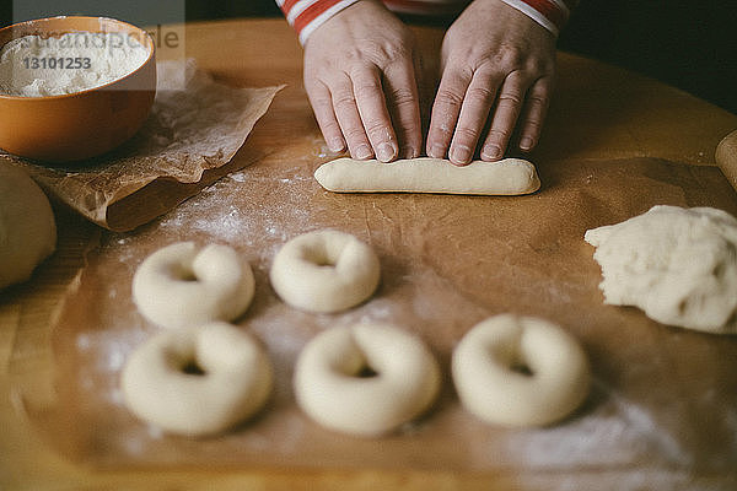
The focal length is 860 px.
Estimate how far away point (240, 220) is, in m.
0.69
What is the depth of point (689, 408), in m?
0.56
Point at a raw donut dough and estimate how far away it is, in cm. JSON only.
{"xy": [428, 177], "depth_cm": 70.7}
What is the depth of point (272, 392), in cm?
56.7
